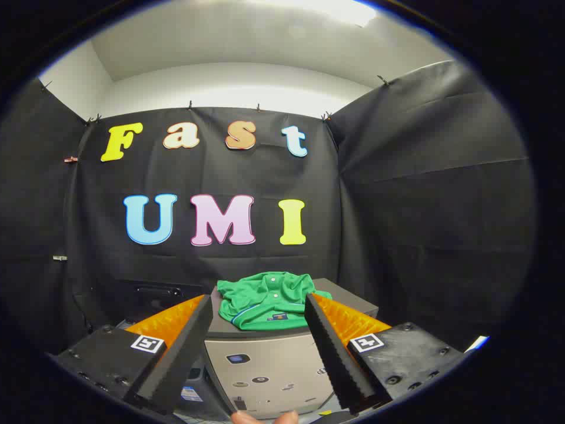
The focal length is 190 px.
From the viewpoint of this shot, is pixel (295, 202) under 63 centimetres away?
No

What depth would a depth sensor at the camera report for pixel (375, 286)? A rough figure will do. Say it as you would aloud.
Eighty-five centimetres

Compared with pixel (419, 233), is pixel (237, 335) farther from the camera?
No

